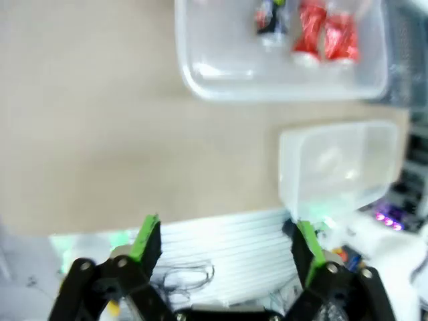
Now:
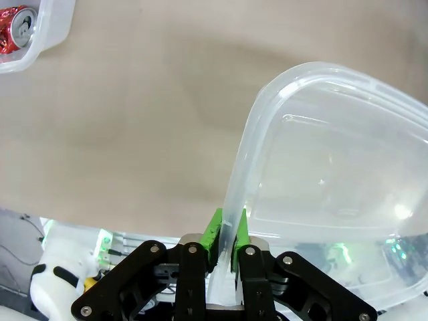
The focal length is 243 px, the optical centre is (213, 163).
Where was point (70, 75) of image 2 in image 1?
[79, 114]
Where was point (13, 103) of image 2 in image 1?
[35, 142]
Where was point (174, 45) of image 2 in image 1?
[145, 82]
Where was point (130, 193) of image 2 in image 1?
[134, 194]
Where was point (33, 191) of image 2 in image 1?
[56, 212]
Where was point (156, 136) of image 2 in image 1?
[145, 145]
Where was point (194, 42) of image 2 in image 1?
[157, 77]
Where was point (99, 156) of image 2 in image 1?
[107, 169]
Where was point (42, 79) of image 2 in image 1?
[58, 120]
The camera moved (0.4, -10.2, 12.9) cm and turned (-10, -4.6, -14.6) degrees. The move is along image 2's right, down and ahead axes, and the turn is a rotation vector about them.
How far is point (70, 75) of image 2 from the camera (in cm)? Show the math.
In image 1: (79, 114)
Lens distortion: too large to triangulate
Estimated depth ≈ 25.2 cm
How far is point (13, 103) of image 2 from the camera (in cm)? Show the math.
In image 1: (35, 142)
Lens distortion: too large to triangulate
Estimated depth ≈ 25.3 cm
